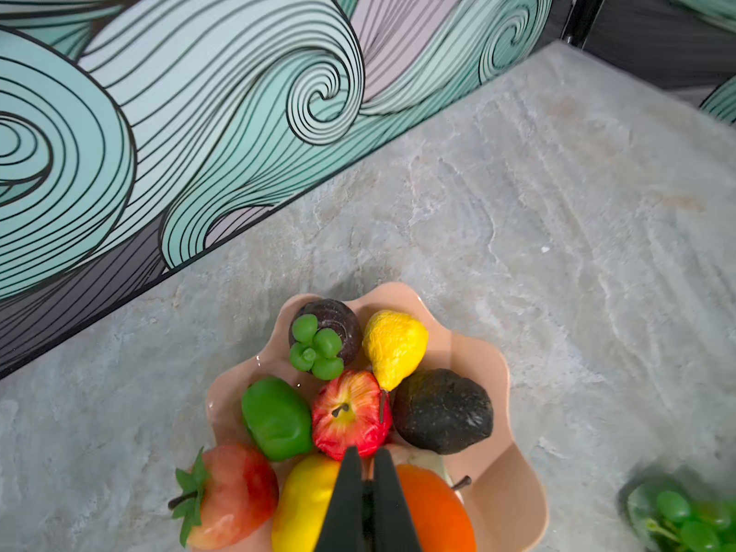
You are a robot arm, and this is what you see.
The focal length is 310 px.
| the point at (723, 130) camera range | 41.2 cm |
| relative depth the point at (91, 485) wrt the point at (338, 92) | -11.3 cm |
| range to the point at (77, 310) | 37.7 cm |
